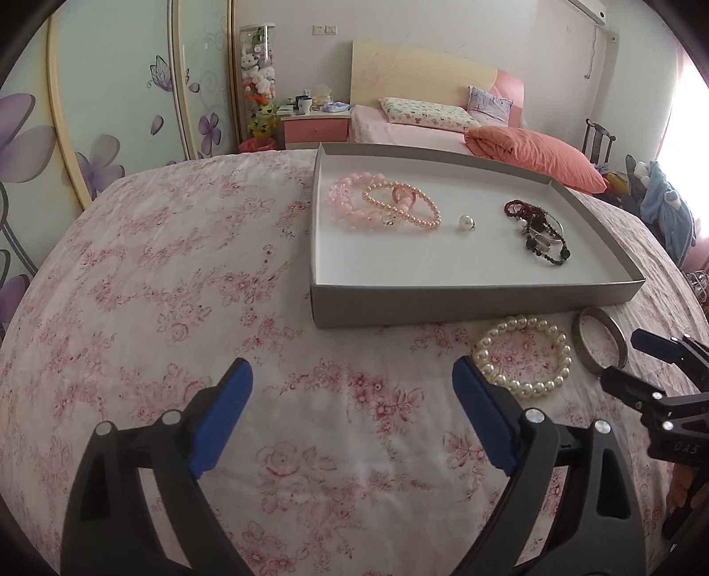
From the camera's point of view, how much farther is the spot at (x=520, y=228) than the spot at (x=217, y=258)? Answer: 5.2 cm
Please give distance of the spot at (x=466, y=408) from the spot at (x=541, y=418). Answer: 3.4 cm
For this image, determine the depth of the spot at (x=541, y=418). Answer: 6.4 cm
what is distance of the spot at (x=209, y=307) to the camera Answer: 15.5 cm
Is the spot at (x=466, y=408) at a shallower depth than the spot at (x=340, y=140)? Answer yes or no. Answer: Yes
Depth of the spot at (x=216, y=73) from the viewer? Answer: 117.3 cm
